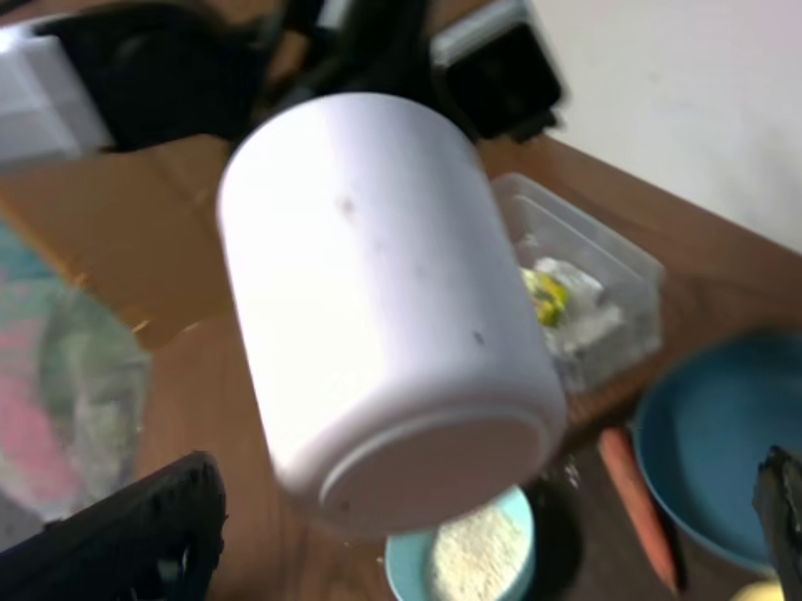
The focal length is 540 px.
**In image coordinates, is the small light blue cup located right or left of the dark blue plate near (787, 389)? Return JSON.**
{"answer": "left"}

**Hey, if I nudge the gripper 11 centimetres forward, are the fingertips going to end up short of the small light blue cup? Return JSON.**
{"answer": true}

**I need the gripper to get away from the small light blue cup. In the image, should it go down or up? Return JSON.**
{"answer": "up"}

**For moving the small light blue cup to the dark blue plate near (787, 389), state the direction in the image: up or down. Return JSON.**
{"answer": "up"}

